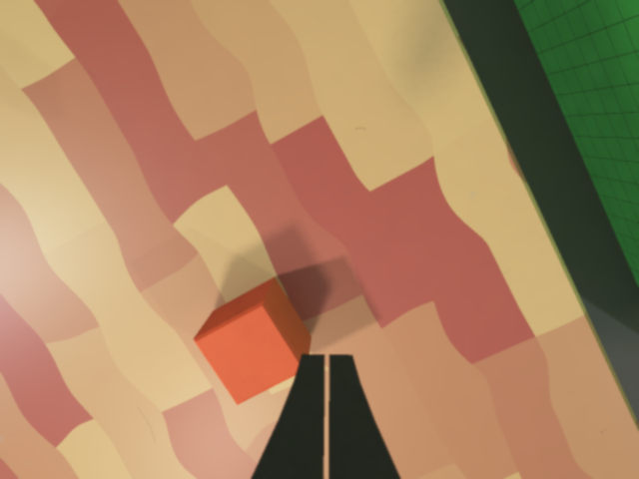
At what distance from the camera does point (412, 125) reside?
0.18 meters

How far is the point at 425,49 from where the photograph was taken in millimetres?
179

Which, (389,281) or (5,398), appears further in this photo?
(5,398)

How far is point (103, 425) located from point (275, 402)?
0.08 metres

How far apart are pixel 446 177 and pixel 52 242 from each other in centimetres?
16.6

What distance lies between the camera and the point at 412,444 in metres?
0.22

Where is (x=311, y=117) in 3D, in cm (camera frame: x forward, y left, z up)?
(18.6, 0.3, 4.8)

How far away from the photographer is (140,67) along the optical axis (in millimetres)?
185

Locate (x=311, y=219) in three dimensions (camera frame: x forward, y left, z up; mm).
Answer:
(196, 3, 8)

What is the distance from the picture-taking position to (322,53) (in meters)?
0.18

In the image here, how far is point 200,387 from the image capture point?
0.706 ft

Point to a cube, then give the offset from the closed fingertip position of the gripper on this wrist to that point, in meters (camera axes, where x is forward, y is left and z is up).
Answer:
(254, 340), offset (0.067, 0.026, -0.004)

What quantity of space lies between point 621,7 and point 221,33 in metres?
0.58

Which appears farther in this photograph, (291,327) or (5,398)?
(5,398)

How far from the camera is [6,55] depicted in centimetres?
18.6

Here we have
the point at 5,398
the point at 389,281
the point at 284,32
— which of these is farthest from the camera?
the point at 5,398

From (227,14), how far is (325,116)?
0.05 m

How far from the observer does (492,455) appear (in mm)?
217
